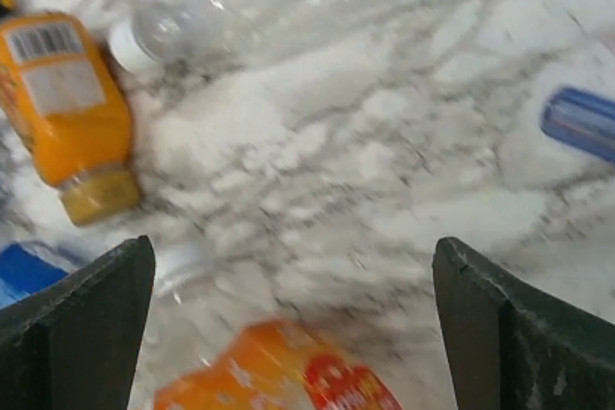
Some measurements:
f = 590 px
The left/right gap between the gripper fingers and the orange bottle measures 0.127 m left.
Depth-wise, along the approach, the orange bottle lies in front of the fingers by 0.151 m.
